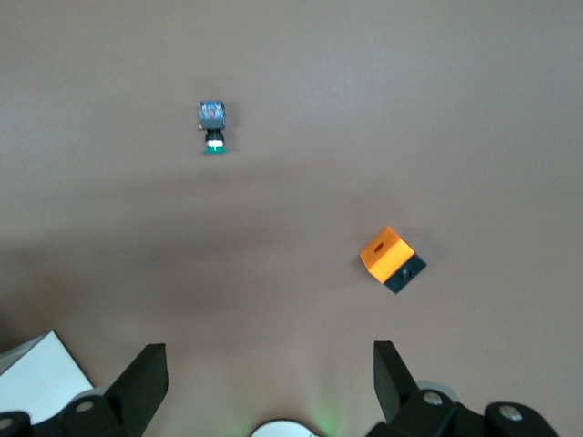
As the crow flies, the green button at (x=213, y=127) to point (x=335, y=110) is 19 cm.
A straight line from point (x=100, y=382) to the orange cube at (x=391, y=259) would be 61 cm long.
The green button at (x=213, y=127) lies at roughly 54 cm from the camera.
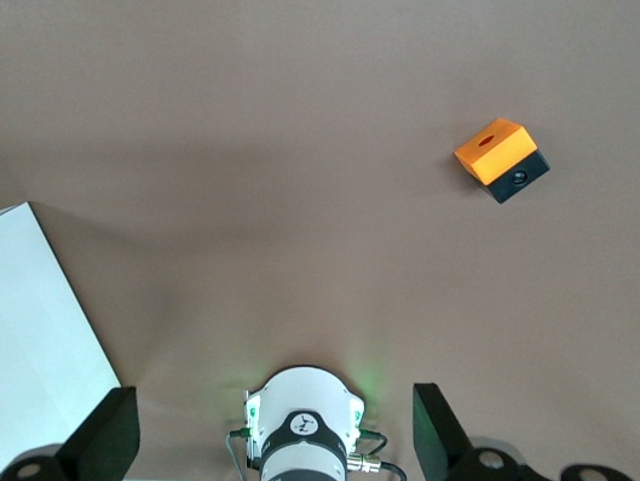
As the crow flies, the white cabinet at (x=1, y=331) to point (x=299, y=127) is 43 cm.
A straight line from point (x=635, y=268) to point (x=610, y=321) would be 9 cm long.
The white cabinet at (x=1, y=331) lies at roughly 53 cm from the camera.
